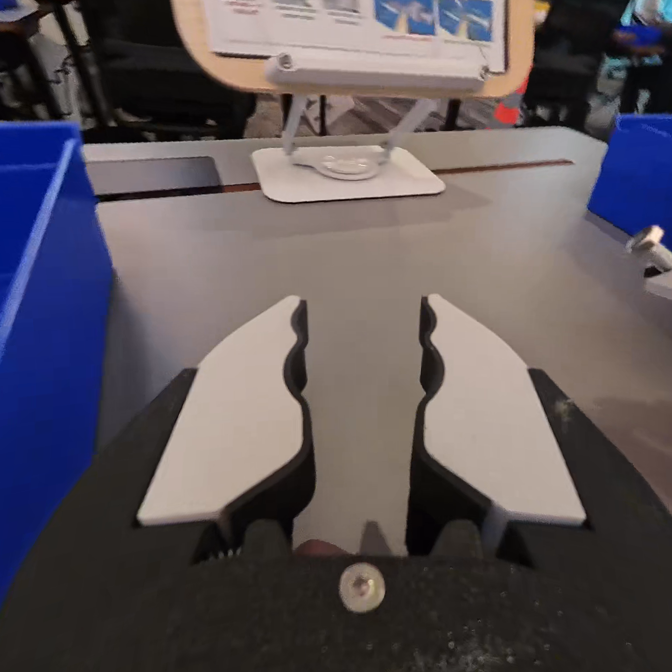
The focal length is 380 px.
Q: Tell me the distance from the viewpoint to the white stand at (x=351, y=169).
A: 468 millimetres
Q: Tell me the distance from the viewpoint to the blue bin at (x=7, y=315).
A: 126 millimetres
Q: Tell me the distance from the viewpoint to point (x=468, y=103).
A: 3870 millimetres
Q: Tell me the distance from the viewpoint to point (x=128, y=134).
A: 1914 millimetres
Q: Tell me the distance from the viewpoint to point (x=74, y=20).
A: 2417 millimetres
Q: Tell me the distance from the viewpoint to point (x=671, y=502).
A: 186 millimetres
